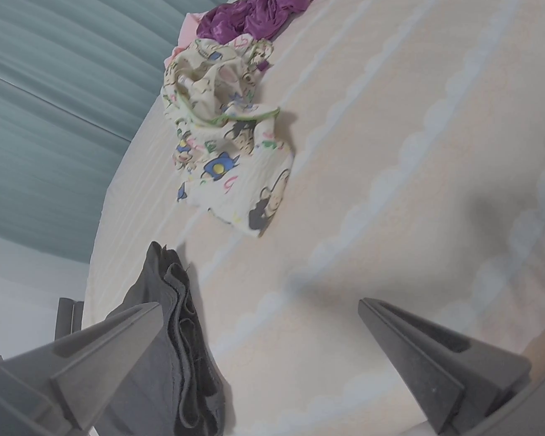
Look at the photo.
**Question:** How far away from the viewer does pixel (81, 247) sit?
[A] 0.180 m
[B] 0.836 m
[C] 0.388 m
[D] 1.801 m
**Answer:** D

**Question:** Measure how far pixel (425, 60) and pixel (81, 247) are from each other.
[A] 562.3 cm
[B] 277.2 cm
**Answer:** B

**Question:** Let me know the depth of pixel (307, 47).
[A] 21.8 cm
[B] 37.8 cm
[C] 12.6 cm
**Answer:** A

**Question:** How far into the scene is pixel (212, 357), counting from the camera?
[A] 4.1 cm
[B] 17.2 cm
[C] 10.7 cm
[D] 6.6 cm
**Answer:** B

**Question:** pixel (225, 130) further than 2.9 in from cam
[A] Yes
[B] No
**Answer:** A

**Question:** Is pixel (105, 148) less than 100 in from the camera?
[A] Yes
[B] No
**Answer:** A

